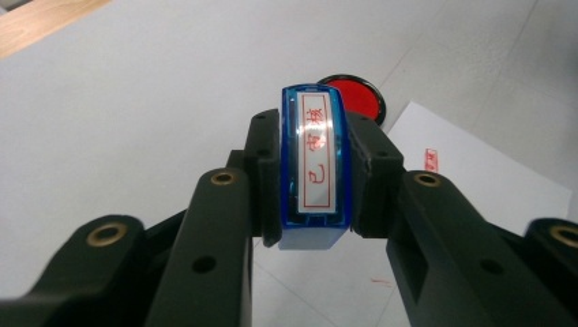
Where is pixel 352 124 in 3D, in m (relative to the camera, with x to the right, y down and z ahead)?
(0.023, -0.014, 0.106)

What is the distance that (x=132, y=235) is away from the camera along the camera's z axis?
61 mm

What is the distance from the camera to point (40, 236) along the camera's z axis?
200mm

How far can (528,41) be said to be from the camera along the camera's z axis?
0.338 meters

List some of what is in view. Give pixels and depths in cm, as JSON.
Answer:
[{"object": "stamp", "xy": [315, 169], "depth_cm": 9.7}]

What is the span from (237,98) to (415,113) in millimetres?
164

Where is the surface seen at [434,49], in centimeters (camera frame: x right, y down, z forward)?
(15.8, -12.4, 32.1)

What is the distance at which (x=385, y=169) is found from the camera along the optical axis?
84 millimetres

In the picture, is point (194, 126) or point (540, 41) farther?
point (540, 41)

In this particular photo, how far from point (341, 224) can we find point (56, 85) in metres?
0.297

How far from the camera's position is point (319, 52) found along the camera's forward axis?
30.7 cm

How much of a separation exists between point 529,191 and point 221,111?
267 mm

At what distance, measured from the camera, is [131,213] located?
0.212 metres

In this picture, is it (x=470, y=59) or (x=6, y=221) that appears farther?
(x=470, y=59)

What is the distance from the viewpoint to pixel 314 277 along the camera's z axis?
0.647ft

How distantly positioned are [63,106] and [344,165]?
0.270 meters

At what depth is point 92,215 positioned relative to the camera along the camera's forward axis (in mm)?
209

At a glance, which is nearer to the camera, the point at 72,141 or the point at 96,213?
the point at 96,213
